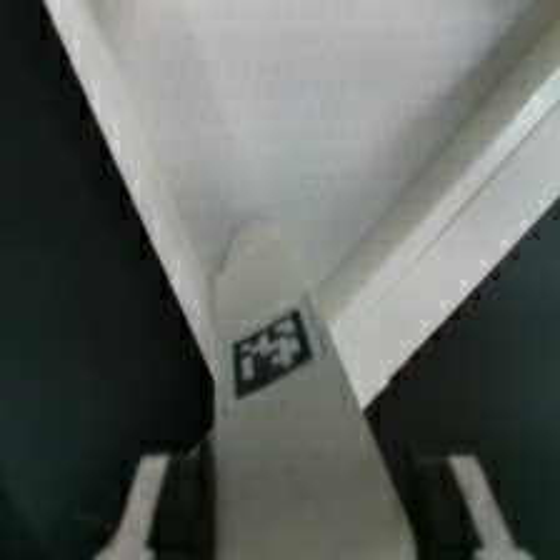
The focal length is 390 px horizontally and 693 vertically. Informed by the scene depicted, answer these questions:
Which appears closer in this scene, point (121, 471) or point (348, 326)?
point (348, 326)

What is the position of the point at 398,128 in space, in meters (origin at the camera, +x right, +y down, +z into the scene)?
(0.053, -0.038, 0.182)

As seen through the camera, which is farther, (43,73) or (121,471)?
(121,471)

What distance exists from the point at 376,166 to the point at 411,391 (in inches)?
2.76

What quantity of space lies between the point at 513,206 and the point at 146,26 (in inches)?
6.16

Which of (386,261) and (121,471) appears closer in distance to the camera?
(386,261)

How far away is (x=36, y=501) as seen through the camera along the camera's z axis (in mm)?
190

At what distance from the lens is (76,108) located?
0.538 ft

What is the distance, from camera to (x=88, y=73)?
0.137 m

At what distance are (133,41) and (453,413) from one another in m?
0.186

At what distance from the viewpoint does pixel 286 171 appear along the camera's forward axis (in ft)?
0.587

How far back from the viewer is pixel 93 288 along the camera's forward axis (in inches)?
6.97

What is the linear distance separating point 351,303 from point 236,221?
2.20 inches

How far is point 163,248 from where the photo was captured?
152 millimetres

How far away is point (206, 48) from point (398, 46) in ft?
0.276

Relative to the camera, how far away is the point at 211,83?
0.553 ft

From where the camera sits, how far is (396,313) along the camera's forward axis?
0.167m

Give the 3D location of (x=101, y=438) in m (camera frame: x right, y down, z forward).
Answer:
(-0.087, 0.044, 0.189)

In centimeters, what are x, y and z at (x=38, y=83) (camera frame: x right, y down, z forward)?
(-10.0, -4.4, 16.1)

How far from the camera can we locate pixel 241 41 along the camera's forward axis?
167mm

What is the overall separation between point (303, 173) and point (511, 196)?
0.087 meters
